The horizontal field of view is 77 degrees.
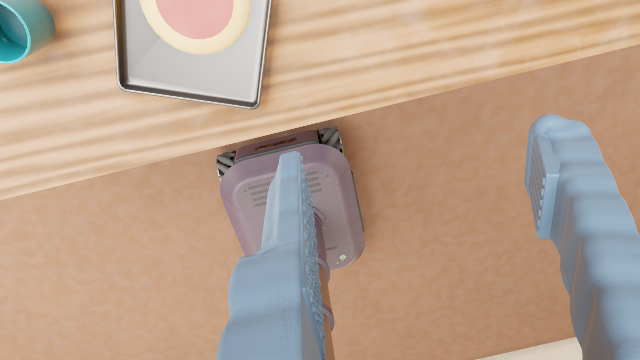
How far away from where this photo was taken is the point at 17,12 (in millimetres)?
373

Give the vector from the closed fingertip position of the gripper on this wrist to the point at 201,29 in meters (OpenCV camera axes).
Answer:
(-0.122, -0.163, 0.234)

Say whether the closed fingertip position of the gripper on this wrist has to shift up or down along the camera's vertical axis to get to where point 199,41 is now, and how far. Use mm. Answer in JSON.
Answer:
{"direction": "up", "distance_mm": 152}

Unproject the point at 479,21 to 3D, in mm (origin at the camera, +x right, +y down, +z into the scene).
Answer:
(187, -186, 476)

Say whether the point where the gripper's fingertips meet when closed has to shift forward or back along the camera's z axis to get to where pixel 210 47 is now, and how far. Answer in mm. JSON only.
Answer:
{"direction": "forward", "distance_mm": 248}

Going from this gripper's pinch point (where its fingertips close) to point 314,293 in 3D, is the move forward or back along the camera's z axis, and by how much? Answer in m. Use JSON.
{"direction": "back", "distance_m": 0.069}

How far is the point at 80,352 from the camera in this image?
1.821 m

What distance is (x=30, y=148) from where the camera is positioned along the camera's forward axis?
500 mm

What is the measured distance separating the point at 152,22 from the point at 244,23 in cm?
9.7

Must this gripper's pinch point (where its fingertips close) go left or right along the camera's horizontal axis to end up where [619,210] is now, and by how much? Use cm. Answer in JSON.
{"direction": "right", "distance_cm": 9.6}

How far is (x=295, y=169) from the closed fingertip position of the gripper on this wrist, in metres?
0.026

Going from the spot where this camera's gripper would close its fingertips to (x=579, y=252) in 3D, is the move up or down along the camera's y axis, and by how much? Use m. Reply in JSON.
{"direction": "down", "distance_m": 0.021}

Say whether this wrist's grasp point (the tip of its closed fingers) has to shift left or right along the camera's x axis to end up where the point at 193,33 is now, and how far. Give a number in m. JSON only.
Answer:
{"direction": "left", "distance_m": 0.131}

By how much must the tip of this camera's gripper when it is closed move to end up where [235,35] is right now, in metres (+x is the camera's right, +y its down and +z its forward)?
(-0.087, -0.160, 0.245)

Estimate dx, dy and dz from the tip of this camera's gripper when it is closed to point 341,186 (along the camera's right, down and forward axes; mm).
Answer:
(74, 20, 1085)

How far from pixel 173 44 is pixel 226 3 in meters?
0.075

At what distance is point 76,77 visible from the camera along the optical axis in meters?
0.463

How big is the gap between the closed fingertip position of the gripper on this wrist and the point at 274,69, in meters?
0.310

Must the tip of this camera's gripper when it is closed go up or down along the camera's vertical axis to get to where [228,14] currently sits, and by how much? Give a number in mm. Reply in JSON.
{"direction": "up", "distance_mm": 177}

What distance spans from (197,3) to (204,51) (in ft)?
0.165
